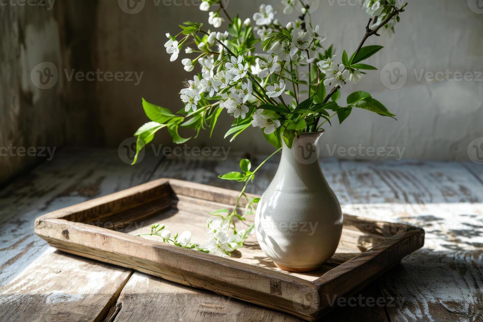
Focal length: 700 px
Operator: For this image, determine the depth of point (283, 111).
Robot: 94.6 centimeters
Operator: Depth estimate for the green leaf located at (374, 107), please.
Robot: 98.3 centimeters
Operator: Report the point-to-point distance between point (283, 111) and the white flower located at (266, 121).
Robot: 2.7 centimeters
